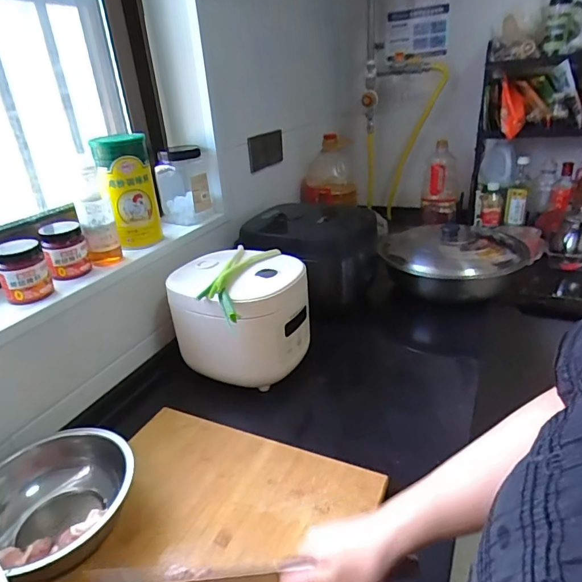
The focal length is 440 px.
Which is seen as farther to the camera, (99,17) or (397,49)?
(397,49)

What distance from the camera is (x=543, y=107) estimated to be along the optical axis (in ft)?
4.108

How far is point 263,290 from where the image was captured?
70.6 centimetres

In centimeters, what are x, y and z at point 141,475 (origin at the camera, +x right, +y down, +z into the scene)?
(-20.8, 25.5, 60.1)

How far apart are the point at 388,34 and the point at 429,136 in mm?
363

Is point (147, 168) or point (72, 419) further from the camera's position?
point (147, 168)

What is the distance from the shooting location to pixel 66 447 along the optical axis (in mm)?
596

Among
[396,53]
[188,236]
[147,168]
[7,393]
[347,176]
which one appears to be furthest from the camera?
[396,53]

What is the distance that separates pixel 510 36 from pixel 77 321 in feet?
4.241

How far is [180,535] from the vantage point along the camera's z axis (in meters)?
0.528

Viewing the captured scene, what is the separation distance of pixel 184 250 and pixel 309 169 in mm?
604

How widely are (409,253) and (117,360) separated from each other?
68.0 centimetres

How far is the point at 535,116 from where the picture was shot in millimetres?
1259

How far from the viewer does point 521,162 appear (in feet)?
4.329

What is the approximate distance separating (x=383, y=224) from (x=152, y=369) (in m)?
0.844

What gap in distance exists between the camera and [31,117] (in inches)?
38.32

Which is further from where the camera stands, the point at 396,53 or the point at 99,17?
the point at 396,53

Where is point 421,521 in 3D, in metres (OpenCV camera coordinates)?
(0.106, 0.189, 0.363)

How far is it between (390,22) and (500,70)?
1.364 ft

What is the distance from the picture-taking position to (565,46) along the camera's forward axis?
120.6 cm

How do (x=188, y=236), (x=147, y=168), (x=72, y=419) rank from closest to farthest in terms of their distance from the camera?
(x=72, y=419) < (x=147, y=168) < (x=188, y=236)

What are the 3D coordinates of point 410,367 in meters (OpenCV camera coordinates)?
(0.259, 0.167, 0.964)

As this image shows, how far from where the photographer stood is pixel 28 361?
2.117ft
